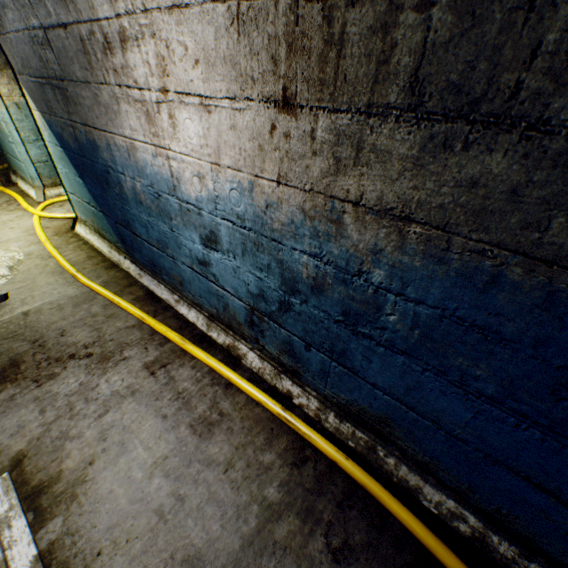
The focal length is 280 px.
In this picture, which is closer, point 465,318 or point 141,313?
point 465,318

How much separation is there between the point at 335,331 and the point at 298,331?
1.01 ft

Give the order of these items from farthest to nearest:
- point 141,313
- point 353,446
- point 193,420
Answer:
point 141,313 > point 193,420 > point 353,446

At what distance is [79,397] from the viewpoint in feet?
7.16

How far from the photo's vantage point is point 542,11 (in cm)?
66

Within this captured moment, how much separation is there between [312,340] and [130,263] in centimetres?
272

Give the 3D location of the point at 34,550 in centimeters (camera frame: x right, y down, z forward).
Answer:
(-128, 137, 146)

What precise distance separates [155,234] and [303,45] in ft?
6.93

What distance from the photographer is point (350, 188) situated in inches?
46.4

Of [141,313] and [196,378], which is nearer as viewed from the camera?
[196,378]

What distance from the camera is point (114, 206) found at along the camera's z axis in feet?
9.96

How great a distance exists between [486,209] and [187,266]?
2217 millimetres

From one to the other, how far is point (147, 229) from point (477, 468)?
3.00 m

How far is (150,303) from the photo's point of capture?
3061mm

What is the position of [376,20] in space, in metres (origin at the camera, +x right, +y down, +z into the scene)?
(0.28, -0.80, 0.87)

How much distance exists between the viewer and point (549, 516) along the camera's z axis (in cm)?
126

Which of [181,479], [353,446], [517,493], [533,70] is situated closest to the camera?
[533,70]

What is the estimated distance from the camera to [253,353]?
7.86ft

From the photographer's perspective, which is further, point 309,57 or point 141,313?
point 141,313

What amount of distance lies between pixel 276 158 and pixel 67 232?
4.41 metres

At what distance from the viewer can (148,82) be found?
1729mm

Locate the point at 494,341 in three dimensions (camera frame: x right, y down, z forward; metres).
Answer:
(0.80, 0.22, 1.07)

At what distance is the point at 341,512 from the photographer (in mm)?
1651
